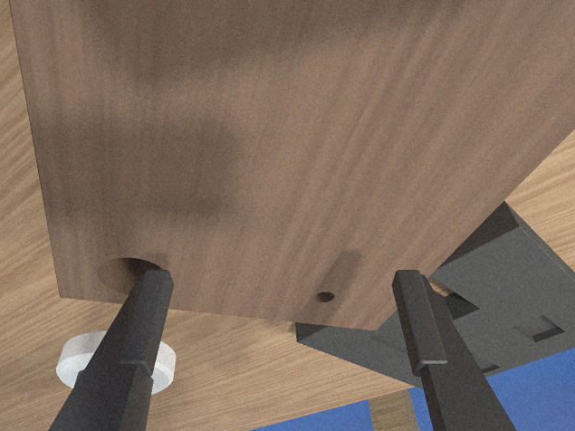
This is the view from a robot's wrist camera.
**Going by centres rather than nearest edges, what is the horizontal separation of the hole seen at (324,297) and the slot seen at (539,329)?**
21 cm

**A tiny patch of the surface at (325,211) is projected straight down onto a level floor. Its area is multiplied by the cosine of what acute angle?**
0 deg

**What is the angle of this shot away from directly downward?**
47 deg

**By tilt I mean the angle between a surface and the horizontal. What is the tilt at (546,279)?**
0 deg

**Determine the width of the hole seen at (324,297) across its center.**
1 cm

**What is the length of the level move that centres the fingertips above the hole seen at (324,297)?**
6 cm

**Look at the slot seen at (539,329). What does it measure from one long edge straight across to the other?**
2 cm

